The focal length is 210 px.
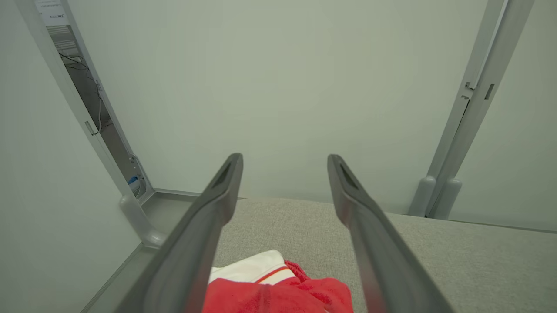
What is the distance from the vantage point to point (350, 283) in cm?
24.4

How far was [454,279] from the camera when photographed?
0.775ft

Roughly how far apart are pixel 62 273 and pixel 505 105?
99.3 centimetres

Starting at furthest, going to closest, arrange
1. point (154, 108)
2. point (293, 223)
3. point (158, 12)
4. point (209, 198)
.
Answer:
1. point (154, 108)
2. point (158, 12)
3. point (293, 223)
4. point (209, 198)

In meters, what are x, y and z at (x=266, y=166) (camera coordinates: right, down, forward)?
(-0.039, 0.052, 0.661)

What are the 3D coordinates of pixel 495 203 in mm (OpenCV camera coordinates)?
(581, 143, 543)

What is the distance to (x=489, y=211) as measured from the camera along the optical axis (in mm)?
560

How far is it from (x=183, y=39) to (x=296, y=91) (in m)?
0.308

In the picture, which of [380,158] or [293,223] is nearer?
[293,223]

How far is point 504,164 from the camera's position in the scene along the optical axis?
48.8 centimetres

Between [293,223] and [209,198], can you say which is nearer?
[209,198]

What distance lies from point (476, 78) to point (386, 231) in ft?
1.784

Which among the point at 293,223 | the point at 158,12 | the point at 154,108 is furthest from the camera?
the point at 154,108

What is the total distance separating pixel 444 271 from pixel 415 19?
16.95 inches

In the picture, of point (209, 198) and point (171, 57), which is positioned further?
point (171, 57)

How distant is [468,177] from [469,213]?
0.132 meters

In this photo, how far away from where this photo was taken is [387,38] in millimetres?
424

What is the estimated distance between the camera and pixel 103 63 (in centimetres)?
60.0

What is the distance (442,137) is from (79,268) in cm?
88.0

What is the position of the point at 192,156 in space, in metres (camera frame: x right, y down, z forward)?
(-0.287, 0.021, 0.708)

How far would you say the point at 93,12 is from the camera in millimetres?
530

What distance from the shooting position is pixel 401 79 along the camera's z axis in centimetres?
45.6

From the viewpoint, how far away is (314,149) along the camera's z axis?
59.2cm
